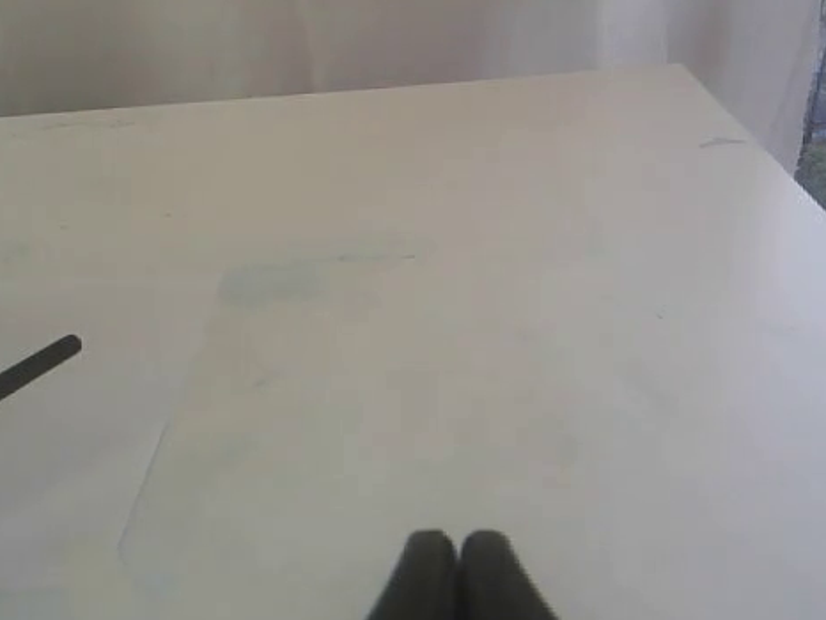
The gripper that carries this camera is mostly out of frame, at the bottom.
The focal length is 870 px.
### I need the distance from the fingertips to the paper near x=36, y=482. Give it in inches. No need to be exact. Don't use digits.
Eleven inches

